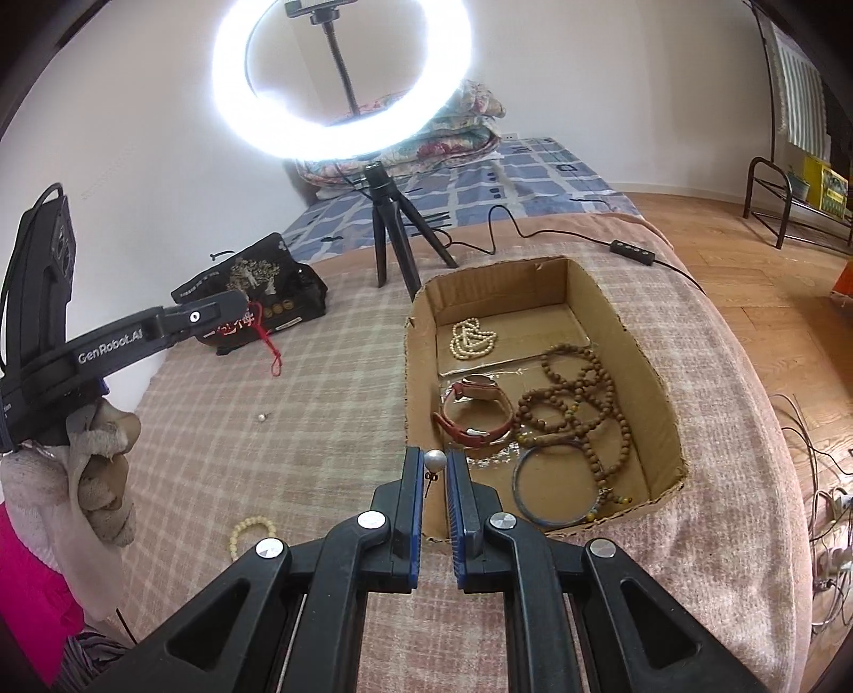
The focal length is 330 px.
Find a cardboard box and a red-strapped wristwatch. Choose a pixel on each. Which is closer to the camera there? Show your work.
Cardboard box: at (540, 304), depth ≈ 34.6 cm
Red-strapped wristwatch: at (475, 386), depth ≈ 27.0 cm
Comparison: 27.0 < 34.6
Closer to the camera: red-strapped wristwatch
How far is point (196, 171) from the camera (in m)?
0.585
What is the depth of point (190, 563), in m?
0.236
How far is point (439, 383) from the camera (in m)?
0.310
